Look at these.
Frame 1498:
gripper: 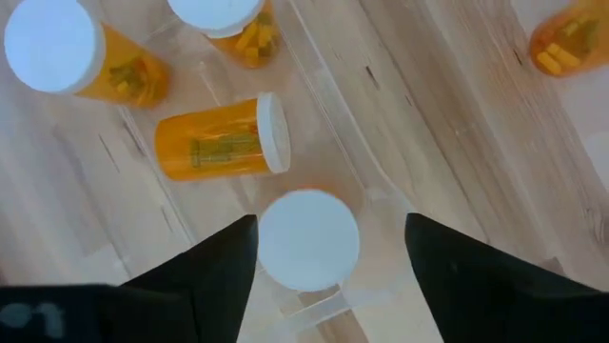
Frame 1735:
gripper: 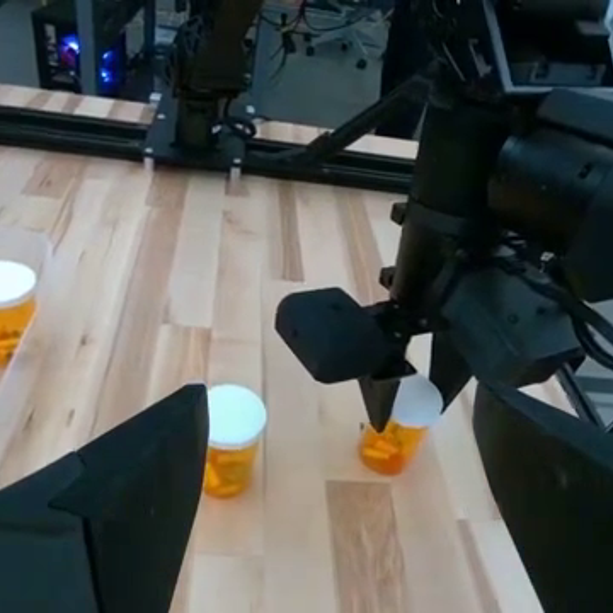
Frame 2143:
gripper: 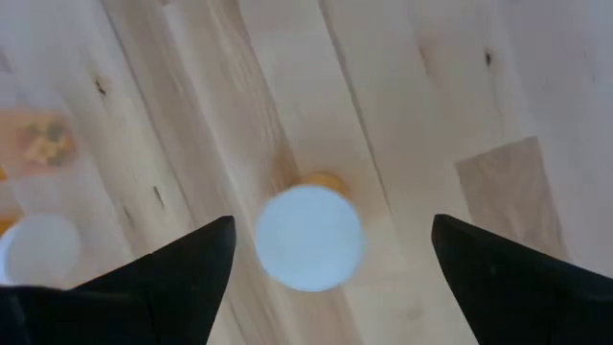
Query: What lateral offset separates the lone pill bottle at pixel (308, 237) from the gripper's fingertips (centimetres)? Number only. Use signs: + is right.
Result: -1
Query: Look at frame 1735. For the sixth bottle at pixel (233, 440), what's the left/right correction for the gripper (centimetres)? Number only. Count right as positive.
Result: -5
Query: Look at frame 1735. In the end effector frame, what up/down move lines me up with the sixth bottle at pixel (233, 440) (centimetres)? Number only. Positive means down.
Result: 12
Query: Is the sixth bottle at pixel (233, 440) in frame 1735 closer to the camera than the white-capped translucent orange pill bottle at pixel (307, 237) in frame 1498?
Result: nope
